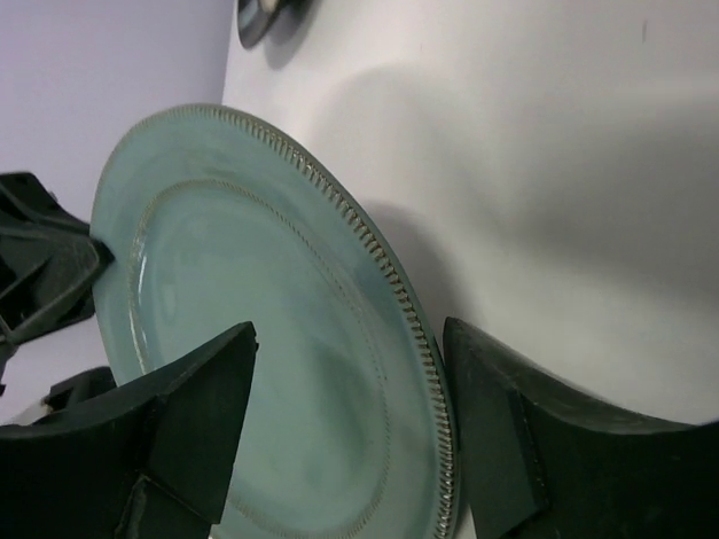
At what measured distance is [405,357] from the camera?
0.127 meters

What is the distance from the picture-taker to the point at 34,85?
59.3 centimetres

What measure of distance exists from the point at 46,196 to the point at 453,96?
0.256m

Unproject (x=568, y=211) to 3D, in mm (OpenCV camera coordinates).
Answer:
(54, -15, 117)

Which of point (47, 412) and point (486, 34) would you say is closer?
point (486, 34)

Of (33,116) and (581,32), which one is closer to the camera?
(581,32)

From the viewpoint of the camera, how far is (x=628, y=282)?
0.101 metres

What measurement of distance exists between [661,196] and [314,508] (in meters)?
0.174

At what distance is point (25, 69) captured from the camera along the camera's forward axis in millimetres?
585

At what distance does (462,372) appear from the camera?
12.1 centimetres

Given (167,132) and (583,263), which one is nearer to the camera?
(583,263)

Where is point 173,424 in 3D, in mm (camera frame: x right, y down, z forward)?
(-35, 30, 86)

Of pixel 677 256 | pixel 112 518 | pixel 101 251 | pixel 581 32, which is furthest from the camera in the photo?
pixel 101 251

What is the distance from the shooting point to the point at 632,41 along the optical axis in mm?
104

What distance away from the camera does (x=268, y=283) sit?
0.603 ft

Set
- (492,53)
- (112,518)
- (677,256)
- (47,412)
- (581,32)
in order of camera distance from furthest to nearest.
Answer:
1. (47,412)
2. (492,53)
3. (581,32)
4. (677,256)
5. (112,518)

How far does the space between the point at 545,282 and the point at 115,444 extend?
105 mm

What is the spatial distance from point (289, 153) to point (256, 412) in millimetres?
126

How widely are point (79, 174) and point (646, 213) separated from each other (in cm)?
72.0

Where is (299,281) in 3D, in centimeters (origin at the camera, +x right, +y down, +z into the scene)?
(-2.2, 0.4, 17.0)

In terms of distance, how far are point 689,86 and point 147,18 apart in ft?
2.351

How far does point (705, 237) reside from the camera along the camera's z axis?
3.44 inches

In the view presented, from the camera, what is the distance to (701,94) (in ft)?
0.295
